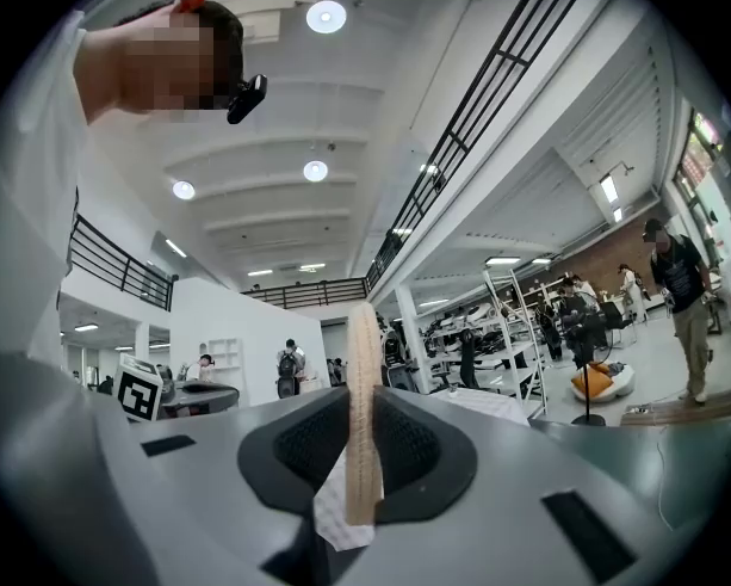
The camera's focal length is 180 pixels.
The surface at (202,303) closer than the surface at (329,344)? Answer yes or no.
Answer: Yes.
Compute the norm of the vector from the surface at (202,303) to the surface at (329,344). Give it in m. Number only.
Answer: 3.98
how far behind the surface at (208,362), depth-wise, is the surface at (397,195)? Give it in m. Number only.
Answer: 2.99
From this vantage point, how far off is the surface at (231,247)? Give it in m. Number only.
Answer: 6.18
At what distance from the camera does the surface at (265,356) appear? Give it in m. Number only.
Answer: 3.55
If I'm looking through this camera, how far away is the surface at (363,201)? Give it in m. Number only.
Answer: 5.24
